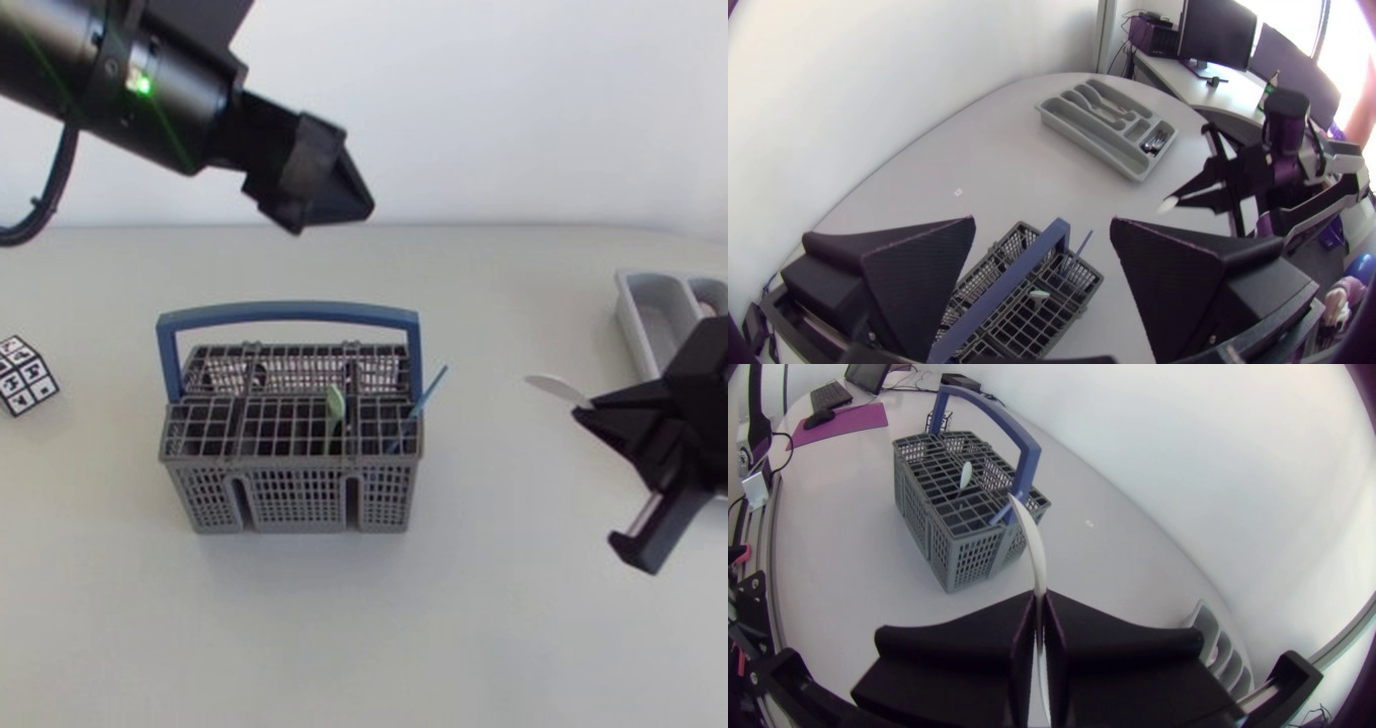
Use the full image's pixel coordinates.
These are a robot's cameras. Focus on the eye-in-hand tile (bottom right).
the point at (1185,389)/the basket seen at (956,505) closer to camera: the basket seen at (956,505)
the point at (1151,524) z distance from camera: 0.660 metres
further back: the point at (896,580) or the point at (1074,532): the point at (1074,532)
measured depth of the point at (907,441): 0.282 metres
